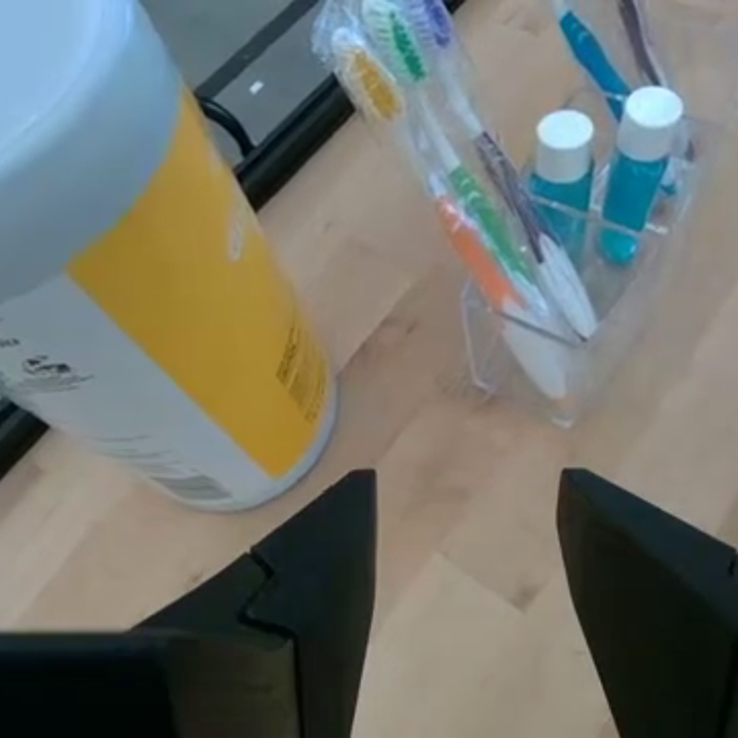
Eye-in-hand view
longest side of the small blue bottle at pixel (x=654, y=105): 8.5 centimetres
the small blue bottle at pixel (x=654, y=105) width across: 2.1 centimetres
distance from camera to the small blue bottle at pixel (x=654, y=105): 26.5 centimetres
